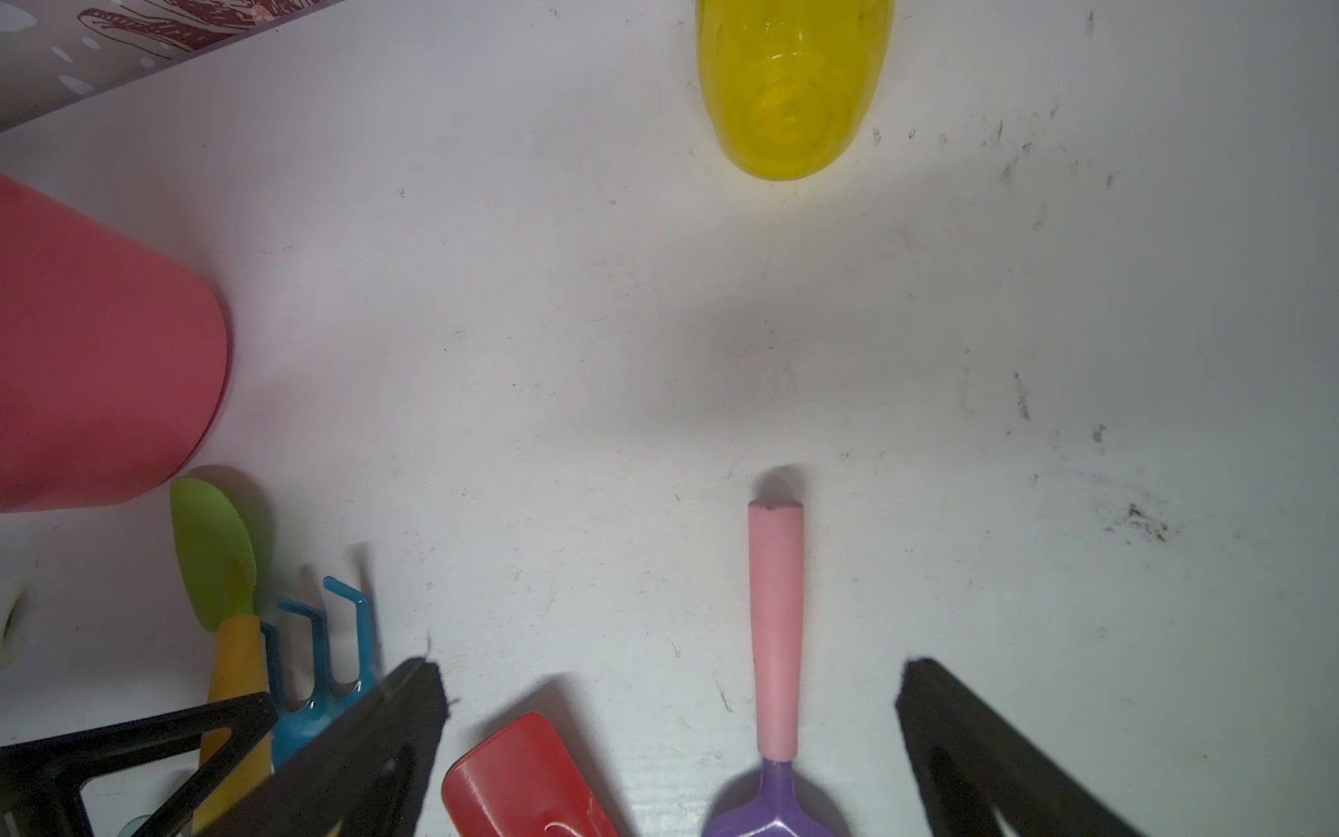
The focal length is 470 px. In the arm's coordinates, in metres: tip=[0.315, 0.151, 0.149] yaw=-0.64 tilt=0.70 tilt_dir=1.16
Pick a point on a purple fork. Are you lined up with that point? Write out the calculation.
Purple fork: at (775, 623)
Where the gripper would land, going straight down: (728, 588)
Offset right in the image: about 0.021 m
Offset up in the image: about -0.010 m
Image right, in the arm's axes = (cos(yaw), sin(yaw)) = (cos(-0.64), sin(-0.64)) = (0.802, -0.597)
Image up, in the arm's axes = (-sin(yaw), cos(yaw)) = (0.597, 0.802)
Move = offset right * image right + offset up * image up = 0.021 * (0.802, -0.597) + (-0.010) * (0.597, 0.802) = (0.011, -0.021) m
New position = tip + move = (0.315, 0.151) + (0.011, -0.021) = (0.326, 0.130) m
Distance to move = sqrt(0.011^2 + (-0.021)^2) = 0.024 m
Lined up (within 0.02 m)? 0.024 >= 0.02, so no
